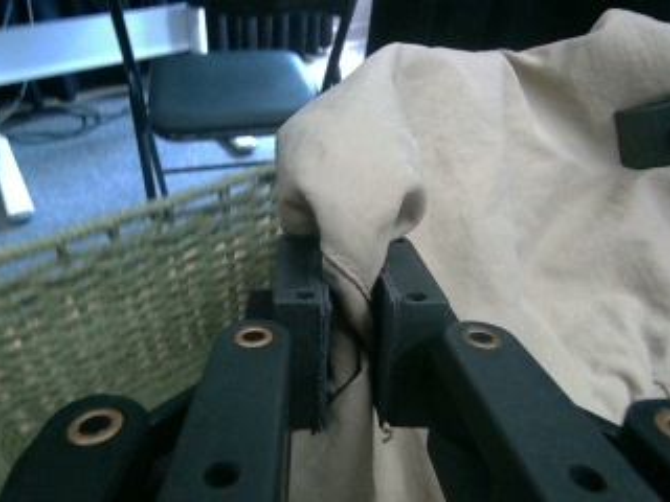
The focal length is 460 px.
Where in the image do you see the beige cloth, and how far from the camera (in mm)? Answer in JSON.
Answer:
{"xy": [356, 189], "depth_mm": 92}

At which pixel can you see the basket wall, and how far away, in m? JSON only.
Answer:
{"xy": [63, 304], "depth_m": 0.197}

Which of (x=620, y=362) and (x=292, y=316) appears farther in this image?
(x=620, y=362)

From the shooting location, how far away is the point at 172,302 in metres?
0.238

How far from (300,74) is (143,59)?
0.839 meters

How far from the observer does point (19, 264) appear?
0.179 m

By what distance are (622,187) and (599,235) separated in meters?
0.025

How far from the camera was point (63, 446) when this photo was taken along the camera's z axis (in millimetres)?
53

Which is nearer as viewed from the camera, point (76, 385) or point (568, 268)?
point (568, 268)

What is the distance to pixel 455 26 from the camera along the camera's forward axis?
112.7cm

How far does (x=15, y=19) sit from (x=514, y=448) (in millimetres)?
1903

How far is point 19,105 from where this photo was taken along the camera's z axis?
5.346ft

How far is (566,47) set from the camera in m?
0.192

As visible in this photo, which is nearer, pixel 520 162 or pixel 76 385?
pixel 520 162

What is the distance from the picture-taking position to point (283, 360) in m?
0.068

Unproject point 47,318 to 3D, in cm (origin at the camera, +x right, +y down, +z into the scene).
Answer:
(-13.1, 3.1, 19.5)

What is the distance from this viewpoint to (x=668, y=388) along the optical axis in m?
0.169

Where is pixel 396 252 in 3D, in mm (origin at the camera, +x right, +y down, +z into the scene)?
(13, 0, 100)

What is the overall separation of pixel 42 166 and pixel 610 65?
1.683 m
